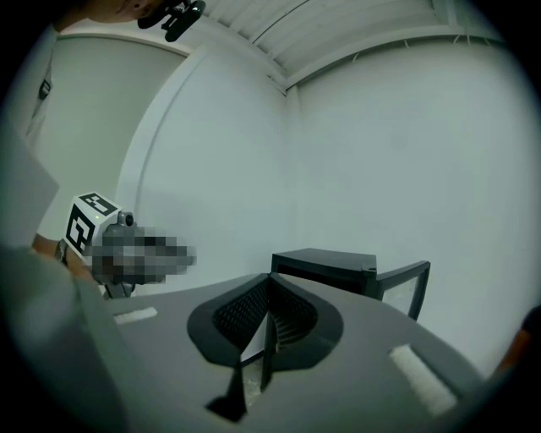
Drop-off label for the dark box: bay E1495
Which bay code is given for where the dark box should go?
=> The dark box should go to bay E1495.
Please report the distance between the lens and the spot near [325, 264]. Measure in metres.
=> 0.379
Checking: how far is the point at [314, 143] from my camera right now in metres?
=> 0.869
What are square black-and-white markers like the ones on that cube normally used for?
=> Tracking position with a camera
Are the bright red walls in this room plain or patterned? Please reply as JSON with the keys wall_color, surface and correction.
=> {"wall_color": "pale white-grey", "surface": "plain", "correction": "The walls are not bright red."}
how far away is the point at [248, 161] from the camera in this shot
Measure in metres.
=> 0.754
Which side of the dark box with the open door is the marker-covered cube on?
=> To its left
